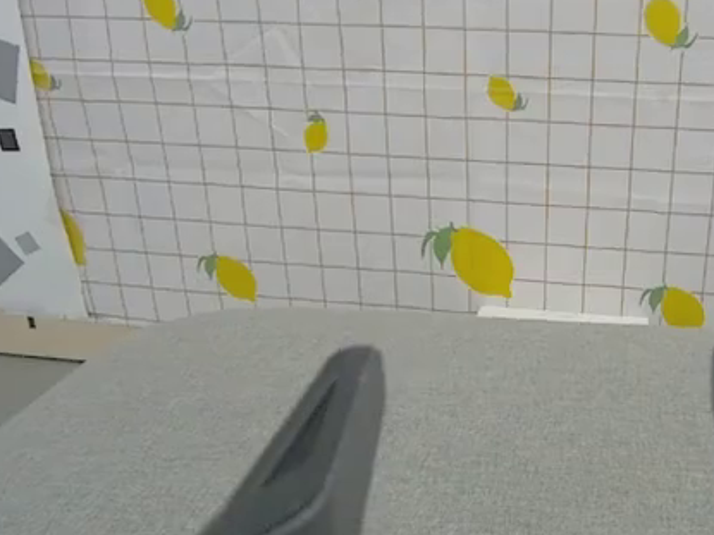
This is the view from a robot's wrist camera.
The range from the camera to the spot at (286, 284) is 1179 mm.
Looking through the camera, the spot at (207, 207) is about 1171 mm away.
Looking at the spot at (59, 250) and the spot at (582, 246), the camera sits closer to the spot at (582, 246).
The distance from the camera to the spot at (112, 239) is 1242 mm.
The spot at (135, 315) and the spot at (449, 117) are 560 mm apart.
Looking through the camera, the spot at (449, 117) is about 1014 mm away.
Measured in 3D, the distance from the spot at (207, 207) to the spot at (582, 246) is 499 mm.
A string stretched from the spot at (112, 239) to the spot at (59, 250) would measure 89 mm.
